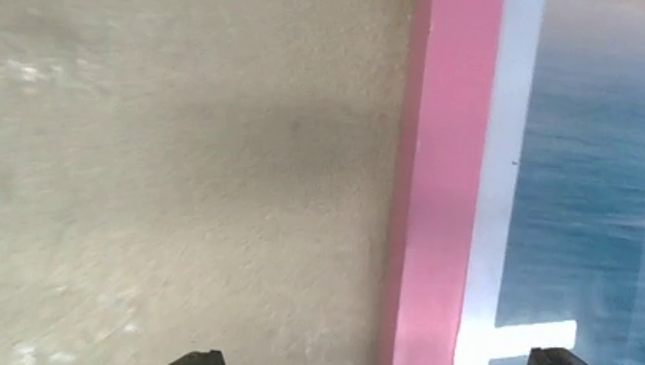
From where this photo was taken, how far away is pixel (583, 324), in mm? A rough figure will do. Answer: about 222mm
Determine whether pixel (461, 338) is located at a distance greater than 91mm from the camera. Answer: yes
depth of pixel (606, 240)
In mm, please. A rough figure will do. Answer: about 217mm
